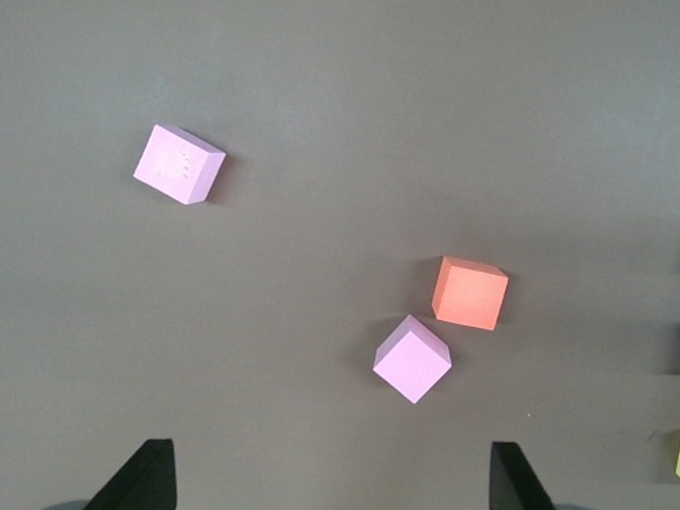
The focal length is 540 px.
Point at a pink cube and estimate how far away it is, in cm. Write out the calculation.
Pixel: (178, 164)
Edge pixels: (145, 148), (213, 182)
Size in the image = sqrt((213 - 145)^2 + (182 - 148)^2) = 76 px
Physical size: about 7.6 cm
Depth = focal length * physical size / size in the image = 540 * 7.6 / 76 = 54.0 cm
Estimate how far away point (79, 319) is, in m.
0.648
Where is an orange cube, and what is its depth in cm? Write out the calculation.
Pixel: (469, 288)
Edge pixels: (436, 285), (501, 301)
Size in the image = sqrt((501 - 436)^2 + (301 - 285)^2) = 67 px
Physical size: about 7.0 cm
Depth = focal length * physical size / size in the image = 540 * 7.0 / 67 = 56.4 cm
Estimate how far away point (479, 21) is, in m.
0.561
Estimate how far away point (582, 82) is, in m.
0.568
